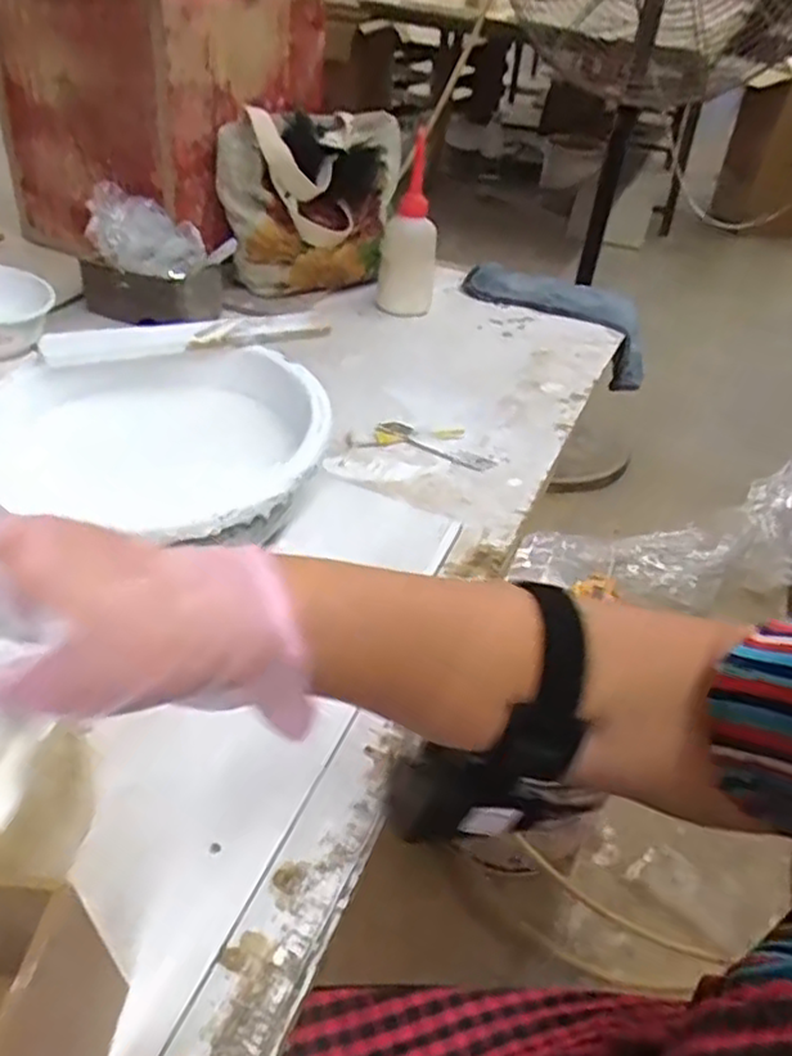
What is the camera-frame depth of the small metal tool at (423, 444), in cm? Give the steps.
Edges: (347, 434), (496, 463)
Physical size parallel to the image plane ≈ 12.8 cm
Apparent size = √((496 - 347)² + (463 - 434)²) = 152 px
Focal length ≈ 760 px
Distance = focal length × physical size / apparent size = 760 × 12.8 / 152 = 64.0 cm
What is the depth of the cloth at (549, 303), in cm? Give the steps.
Edges: (470, 269), (642, 383)
Physical size parallel to the image plane ≈ 25.1 cm
Apparent size = √((642 - 470)² + (383 - 269)²) = 206 px
Distance = focal length × physical size / apparent size = 760 × 25.1 / 206 = 92.6 cm
